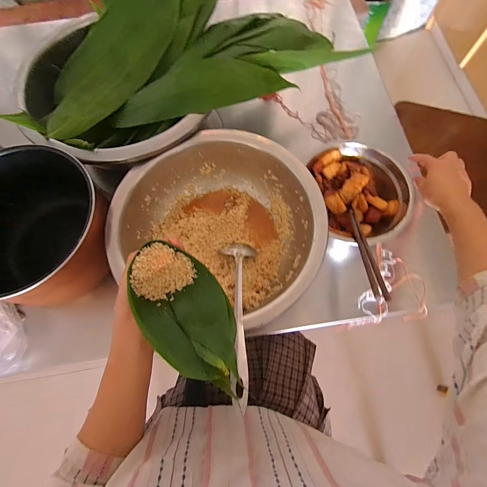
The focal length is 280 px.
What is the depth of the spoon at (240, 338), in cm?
38.2
